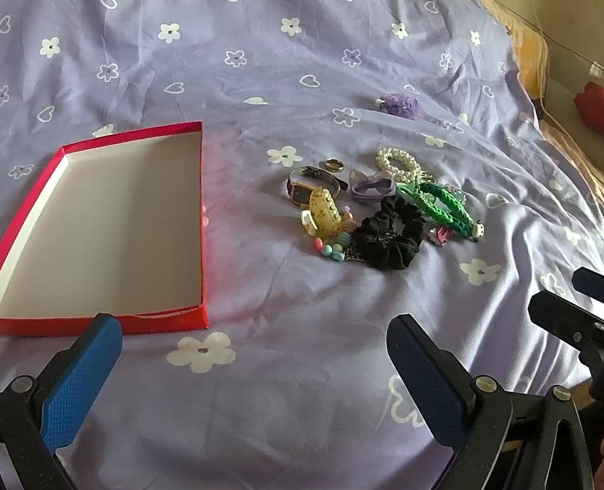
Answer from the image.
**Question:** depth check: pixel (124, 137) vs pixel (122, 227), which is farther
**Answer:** pixel (124, 137)

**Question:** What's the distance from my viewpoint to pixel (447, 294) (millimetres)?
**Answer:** 239

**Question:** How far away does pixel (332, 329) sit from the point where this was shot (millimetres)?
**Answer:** 205

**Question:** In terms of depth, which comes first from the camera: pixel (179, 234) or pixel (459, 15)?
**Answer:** pixel (179, 234)

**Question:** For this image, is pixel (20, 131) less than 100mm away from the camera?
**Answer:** No

